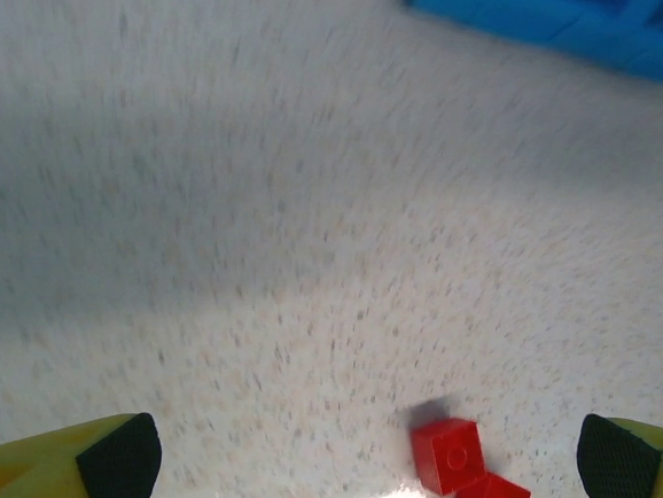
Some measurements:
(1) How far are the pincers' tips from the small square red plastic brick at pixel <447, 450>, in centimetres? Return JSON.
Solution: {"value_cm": 16.3}
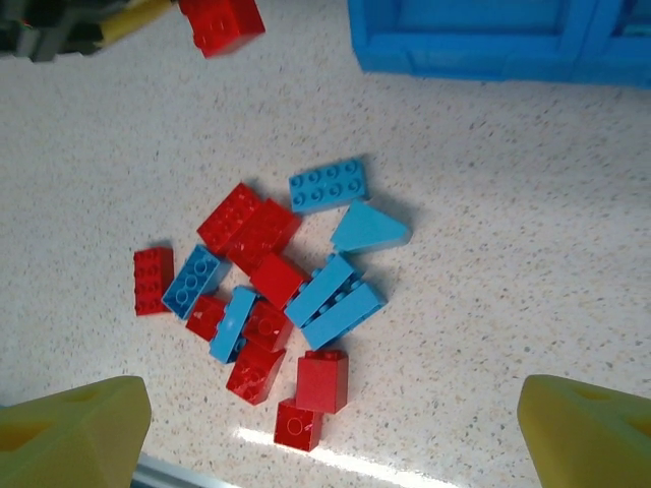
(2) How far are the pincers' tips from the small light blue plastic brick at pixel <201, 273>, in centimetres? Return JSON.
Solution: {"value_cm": 28.6}
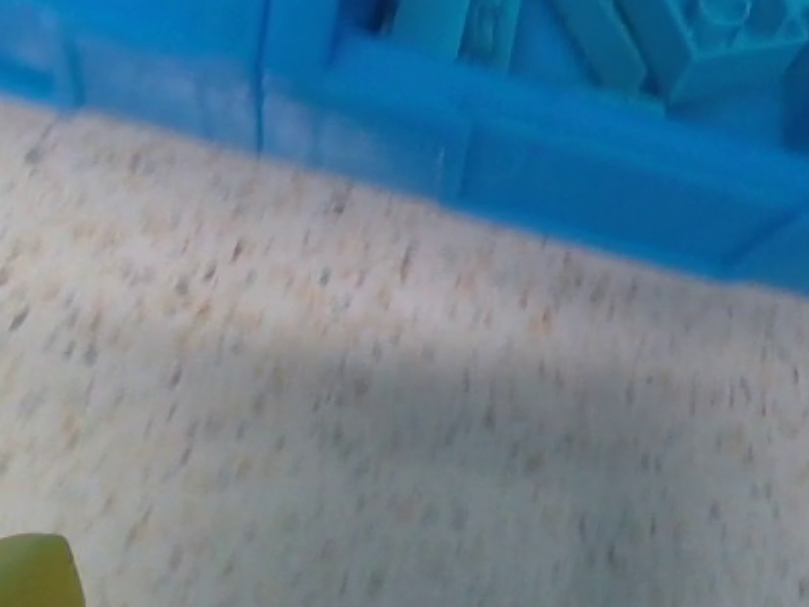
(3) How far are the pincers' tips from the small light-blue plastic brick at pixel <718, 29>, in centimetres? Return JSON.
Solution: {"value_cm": 14.8}
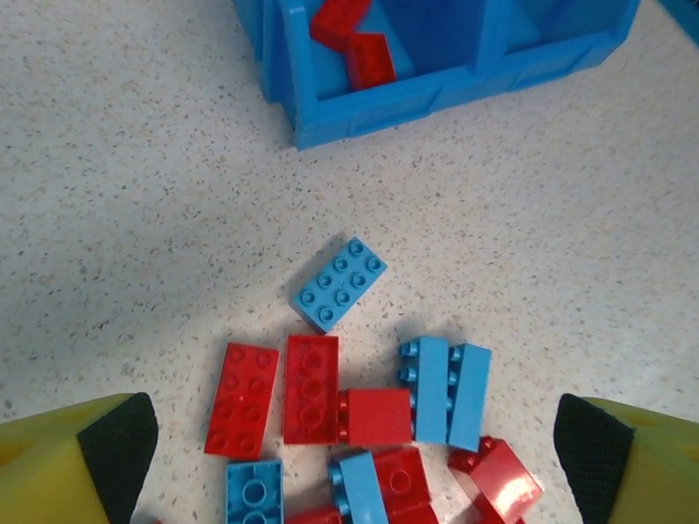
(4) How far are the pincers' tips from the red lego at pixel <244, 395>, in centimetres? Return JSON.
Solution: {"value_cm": 17.5}
